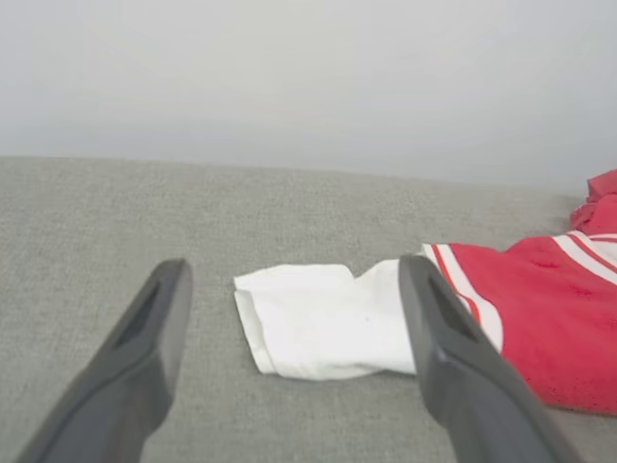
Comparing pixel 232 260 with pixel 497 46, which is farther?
pixel 497 46

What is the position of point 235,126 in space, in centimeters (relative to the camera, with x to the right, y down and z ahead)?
(-7.6, -11.0, 53.6)

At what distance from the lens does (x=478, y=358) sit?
0.274ft

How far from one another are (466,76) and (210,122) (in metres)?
0.265

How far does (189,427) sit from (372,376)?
8.8cm

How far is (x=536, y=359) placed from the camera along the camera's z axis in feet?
0.800

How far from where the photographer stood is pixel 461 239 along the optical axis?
0.348 m

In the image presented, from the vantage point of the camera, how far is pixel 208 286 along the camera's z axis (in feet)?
0.972

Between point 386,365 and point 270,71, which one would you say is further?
point 270,71

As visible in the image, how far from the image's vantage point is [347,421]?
244 millimetres

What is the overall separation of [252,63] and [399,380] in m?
0.346

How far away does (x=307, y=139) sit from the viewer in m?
0.553

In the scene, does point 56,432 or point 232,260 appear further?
point 232,260

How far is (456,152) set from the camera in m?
0.577

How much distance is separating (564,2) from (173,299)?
1.697 ft

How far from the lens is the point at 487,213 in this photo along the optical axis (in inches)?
14.66

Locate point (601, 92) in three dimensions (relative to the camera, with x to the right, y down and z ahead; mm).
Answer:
(310, -147, 540)

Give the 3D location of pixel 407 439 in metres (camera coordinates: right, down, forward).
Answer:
(0.044, 0.091, 0.239)

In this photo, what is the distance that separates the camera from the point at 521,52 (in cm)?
50.4

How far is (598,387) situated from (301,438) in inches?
5.37

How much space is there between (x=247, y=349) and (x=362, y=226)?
0.400 feet

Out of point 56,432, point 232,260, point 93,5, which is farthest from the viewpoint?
point 93,5

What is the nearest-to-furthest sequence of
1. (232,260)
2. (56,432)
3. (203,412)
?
1. (56,432)
2. (203,412)
3. (232,260)
